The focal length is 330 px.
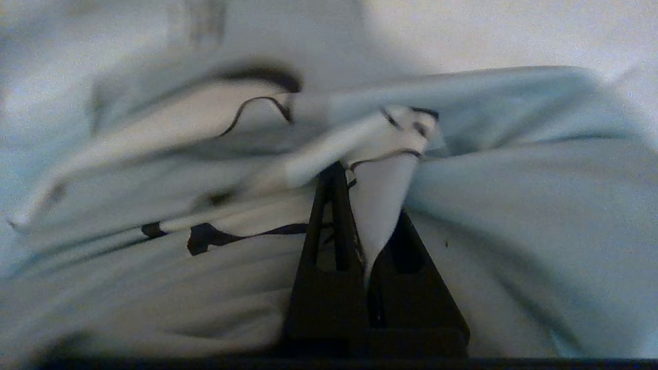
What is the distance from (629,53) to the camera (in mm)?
377

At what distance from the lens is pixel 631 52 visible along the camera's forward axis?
0.377 metres

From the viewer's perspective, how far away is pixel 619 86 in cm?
36.3

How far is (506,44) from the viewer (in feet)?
1.199

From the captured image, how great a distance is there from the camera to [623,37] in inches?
15.10

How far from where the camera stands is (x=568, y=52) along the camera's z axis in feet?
1.233

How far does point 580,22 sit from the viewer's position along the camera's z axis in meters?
0.388

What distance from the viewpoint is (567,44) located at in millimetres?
379
